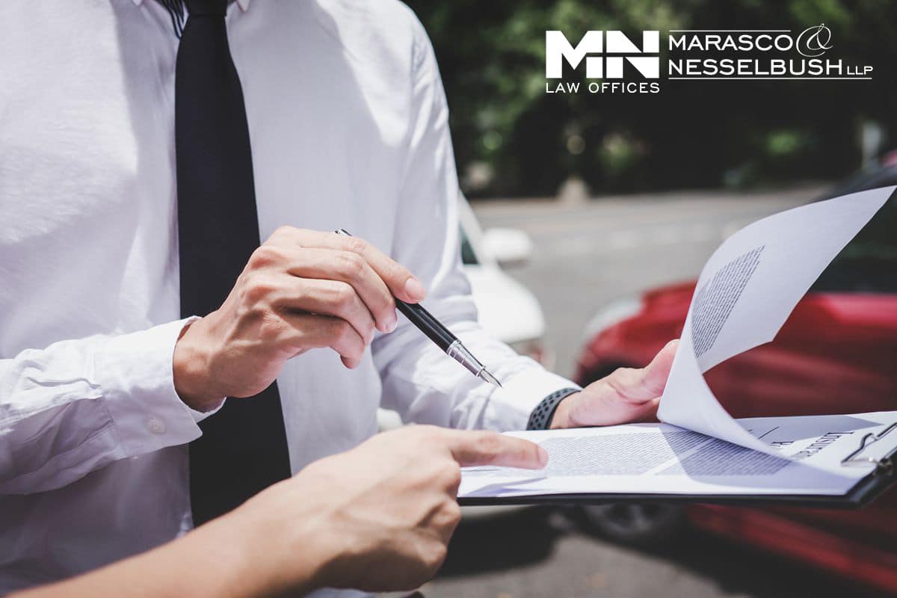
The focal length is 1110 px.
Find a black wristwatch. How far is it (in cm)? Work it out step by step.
Position in the image: (548, 409)
Endpoints: (528, 428), (569, 388)
Apparent span = √((569 - 528)² + (428 - 388)²) = 57 px
True span ≈ 3.8 cm
Depth = focal length × true span / apparent span = 1110 × 3.8 / 57 = 74.0 cm
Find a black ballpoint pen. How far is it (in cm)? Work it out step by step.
Position in the image: (440, 334)
Endpoints: (336, 232), (499, 386)
Apparent span = √((499 - 336)² + (386 - 232)²) = 224 px
True span ≈ 14.1 cm
Depth = focal length × true span / apparent span = 1110 × 14.1 / 224 = 69.9 cm
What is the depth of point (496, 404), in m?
0.760
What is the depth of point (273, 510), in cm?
53.9
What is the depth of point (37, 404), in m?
0.623
